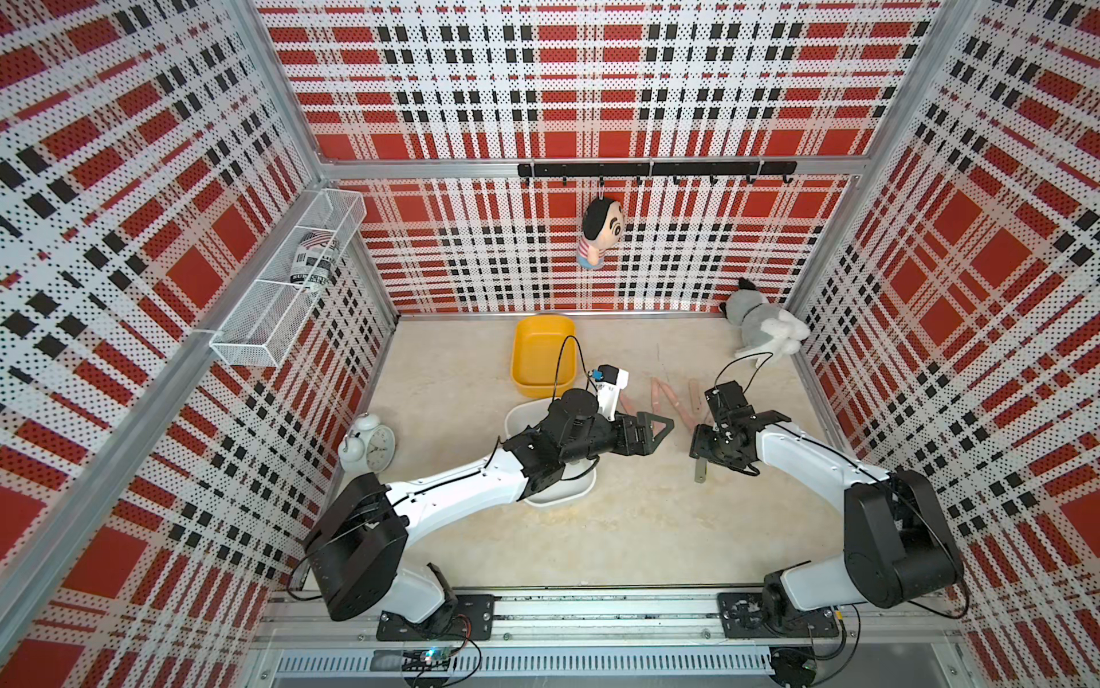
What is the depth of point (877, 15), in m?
0.731
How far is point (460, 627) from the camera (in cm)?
73.4
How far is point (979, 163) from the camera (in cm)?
69.2
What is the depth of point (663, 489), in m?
0.908
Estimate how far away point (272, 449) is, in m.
0.791
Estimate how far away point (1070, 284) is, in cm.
56.8
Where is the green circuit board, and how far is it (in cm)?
(435, 658), 70.7 cm
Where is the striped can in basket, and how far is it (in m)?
(316, 255), 0.762 m
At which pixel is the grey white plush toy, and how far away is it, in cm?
(770, 332), 104.4 cm
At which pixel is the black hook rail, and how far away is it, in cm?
(674, 169), 90.8 cm
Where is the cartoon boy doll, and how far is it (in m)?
(603, 219), 0.920 m
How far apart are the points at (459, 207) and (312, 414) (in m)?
0.573
